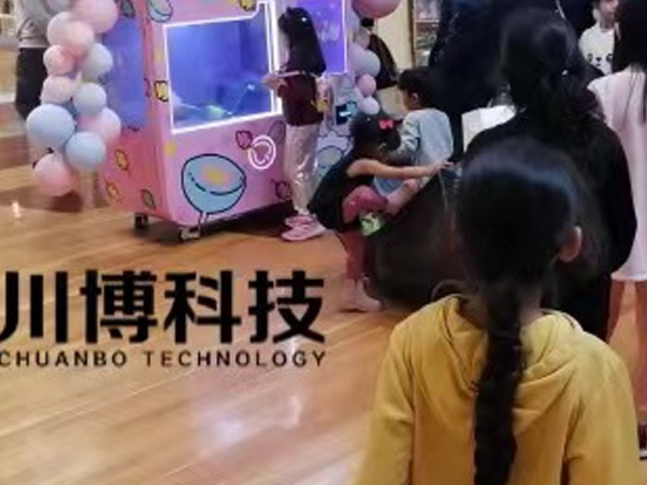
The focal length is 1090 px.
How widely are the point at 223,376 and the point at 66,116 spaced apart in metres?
1.88

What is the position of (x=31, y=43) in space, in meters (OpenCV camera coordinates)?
(-1.73, -1.19, 6.64)

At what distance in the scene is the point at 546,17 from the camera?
7.18 ft

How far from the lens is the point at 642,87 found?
2.55m

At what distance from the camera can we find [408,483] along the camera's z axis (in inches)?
56.6

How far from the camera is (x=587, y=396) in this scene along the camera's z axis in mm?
1330

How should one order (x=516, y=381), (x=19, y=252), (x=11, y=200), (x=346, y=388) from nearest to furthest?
(x=516, y=381)
(x=346, y=388)
(x=19, y=252)
(x=11, y=200)

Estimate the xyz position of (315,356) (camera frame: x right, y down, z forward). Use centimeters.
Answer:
(-2, 40, 387)

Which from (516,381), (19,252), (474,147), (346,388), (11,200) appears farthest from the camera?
(11,200)

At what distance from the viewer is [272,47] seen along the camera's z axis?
5.44 metres

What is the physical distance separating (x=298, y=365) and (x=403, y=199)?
74 centimetres

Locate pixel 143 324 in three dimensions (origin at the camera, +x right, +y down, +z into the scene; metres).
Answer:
(-0.67, 0.31, 4.24)

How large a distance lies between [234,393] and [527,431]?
2357 mm

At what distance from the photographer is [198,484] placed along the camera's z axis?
3028mm

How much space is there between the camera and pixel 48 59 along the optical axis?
5.05 meters

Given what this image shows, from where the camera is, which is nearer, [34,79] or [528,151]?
[528,151]

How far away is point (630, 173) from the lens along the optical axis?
2577mm

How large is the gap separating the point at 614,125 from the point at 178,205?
9.64 ft

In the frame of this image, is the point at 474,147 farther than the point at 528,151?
Yes

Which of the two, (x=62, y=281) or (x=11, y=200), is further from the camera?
(x=11, y=200)

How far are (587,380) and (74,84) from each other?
4133mm

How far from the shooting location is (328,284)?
4603 millimetres

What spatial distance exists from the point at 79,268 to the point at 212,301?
85 centimetres
